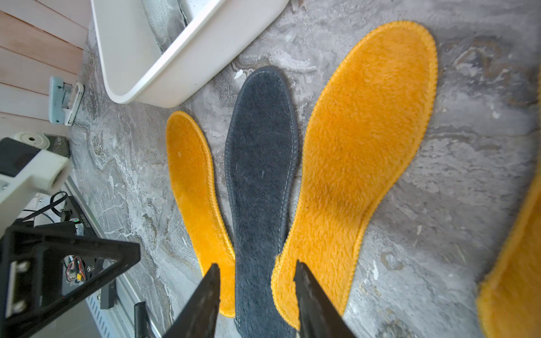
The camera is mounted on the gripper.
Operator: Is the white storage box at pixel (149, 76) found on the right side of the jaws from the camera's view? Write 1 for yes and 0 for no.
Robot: 0
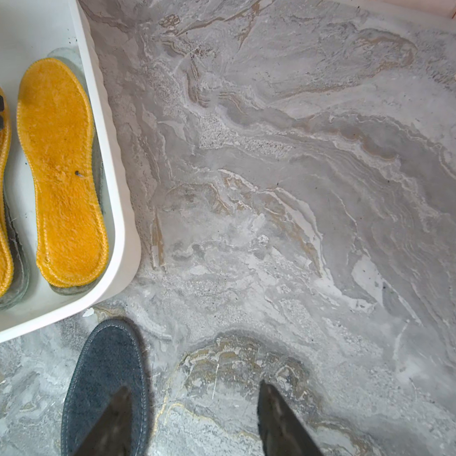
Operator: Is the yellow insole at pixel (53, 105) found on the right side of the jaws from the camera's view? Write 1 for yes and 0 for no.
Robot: 0
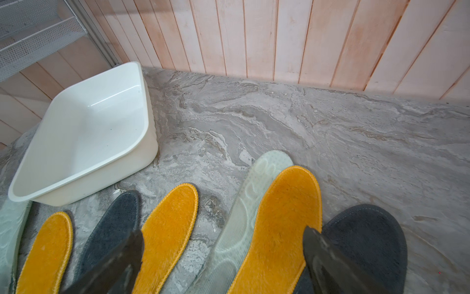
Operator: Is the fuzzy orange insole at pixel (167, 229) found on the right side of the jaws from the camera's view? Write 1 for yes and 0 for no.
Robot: 0
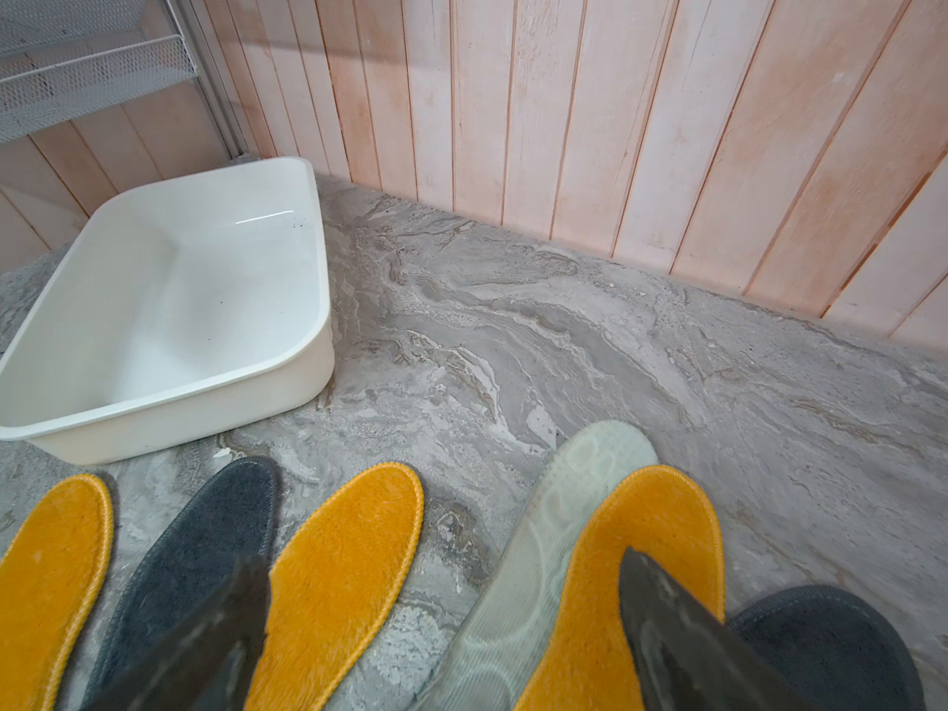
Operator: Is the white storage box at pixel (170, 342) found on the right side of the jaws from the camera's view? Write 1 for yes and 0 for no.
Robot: 0
